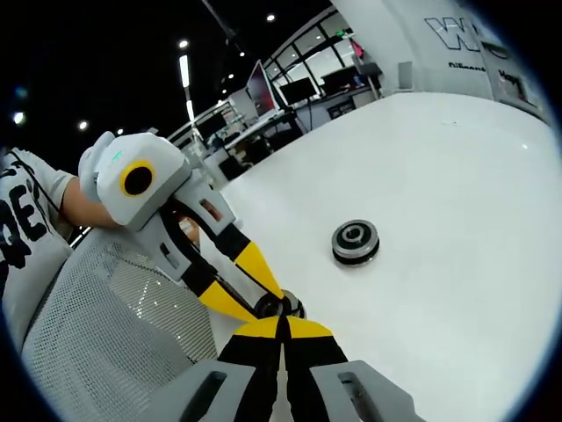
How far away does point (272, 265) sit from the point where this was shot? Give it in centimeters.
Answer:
It's about 20.0 cm away.
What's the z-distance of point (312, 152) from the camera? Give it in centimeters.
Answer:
Approximately 42.7 cm.
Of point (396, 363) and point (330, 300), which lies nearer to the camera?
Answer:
Point (396, 363), I think.
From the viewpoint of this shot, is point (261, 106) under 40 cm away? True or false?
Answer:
False
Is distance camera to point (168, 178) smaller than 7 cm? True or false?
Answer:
False
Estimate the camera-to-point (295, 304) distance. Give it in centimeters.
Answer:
I'd estimate 13.2 cm.
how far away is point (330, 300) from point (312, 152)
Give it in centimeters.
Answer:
Close to 37.5 cm.
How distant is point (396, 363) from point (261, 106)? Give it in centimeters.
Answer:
That's roughly 91.8 cm.
